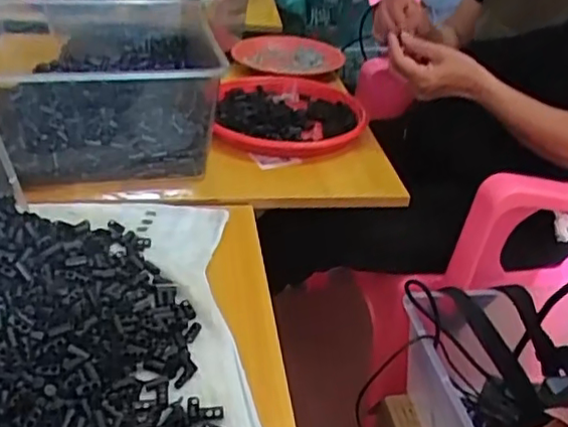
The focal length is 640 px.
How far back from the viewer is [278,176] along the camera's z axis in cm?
83.7

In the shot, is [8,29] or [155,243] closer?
[155,243]

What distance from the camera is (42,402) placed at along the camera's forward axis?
17.74 inches

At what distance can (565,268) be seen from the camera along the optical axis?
100.7 centimetres

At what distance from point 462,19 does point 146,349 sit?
852mm

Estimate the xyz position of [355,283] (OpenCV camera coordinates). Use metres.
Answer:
(0.117, 0.114, 1.055)

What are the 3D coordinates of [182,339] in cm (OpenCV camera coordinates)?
(-8.4, 10.5, 53.2)

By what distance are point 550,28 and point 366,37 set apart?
0.562m

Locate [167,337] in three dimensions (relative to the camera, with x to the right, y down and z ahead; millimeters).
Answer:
(-97, 104, 536)

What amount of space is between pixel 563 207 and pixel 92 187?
607 millimetres

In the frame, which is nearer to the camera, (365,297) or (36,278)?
(36,278)

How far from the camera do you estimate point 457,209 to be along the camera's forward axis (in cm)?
107.4

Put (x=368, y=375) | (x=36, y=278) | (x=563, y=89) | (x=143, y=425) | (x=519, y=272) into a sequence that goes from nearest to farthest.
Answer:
(x=143, y=425) → (x=36, y=278) → (x=563, y=89) → (x=519, y=272) → (x=368, y=375)

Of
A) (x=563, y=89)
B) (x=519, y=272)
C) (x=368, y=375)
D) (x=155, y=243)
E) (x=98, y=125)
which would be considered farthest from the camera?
(x=368, y=375)

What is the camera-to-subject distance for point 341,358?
110.6 cm

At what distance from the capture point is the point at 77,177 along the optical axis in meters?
0.741

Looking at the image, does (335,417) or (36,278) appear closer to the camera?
(36,278)

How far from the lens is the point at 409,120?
114.8cm

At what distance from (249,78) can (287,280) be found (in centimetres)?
33.8

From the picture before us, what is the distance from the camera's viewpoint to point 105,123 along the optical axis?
72.5 cm

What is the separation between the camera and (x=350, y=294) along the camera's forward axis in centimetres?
106.5

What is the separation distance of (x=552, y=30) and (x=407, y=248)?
402 mm

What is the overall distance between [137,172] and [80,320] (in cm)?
27.2
